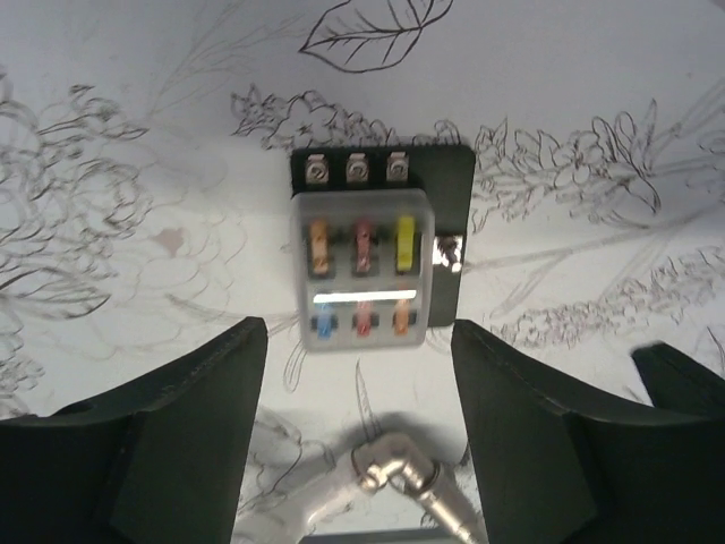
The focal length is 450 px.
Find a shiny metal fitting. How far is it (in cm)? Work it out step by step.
Location: (315, 167)
Edge pixels: (316, 154), (316, 184)
Size in the image = 184 - 154 = 30 px
Physical size ≈ 1.1 cm
Distance = focal length · physical size / size in the image = 450 · 1.1 / 30 = 16.5 cm
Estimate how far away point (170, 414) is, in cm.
7.7
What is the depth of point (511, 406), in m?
0.091
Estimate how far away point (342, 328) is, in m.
0.172
